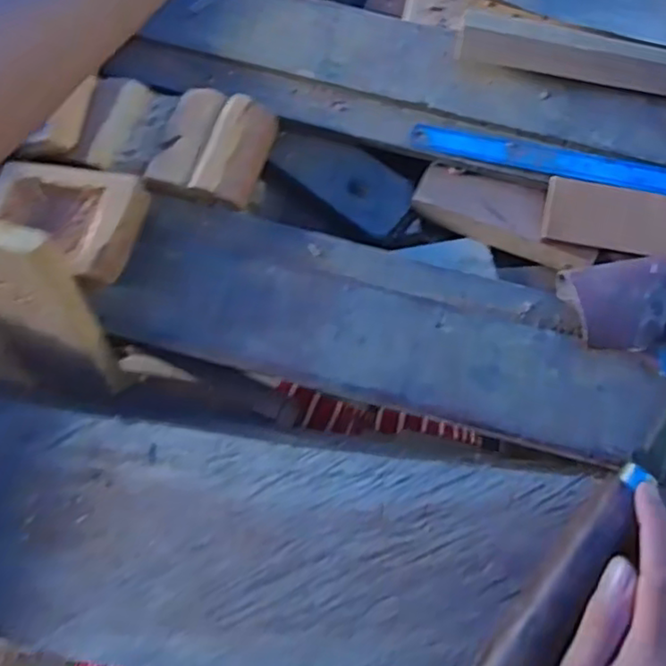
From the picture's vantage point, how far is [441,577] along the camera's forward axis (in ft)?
1.320

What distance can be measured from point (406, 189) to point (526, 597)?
26.3 centimetres

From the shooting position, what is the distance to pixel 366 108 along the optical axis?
17.59 inches

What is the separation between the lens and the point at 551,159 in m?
0.411

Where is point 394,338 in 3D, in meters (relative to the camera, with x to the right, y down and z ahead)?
(0.041, 0.001, 0.411)

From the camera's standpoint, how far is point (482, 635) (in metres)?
0.392

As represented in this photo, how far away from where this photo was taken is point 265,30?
0.450 metres

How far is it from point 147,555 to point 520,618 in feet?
0.688

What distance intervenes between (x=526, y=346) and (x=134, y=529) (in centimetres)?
24.5

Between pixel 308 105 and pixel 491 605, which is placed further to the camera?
pixel 308 105

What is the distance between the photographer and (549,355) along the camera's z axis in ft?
1.277

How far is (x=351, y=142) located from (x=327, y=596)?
28.6cm

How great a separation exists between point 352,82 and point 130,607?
0.338 metres

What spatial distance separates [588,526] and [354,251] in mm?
216

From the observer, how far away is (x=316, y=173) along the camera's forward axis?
1.543ft

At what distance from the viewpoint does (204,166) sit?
0.437 meters

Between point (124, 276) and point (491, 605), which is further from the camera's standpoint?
point (124, 276)

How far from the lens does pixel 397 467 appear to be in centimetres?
41.0

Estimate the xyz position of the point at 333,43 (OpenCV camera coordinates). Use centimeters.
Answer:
(-0.3, -21.1, 44.4)

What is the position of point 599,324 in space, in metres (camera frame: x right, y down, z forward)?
(0.160, -0.004, 0.370)
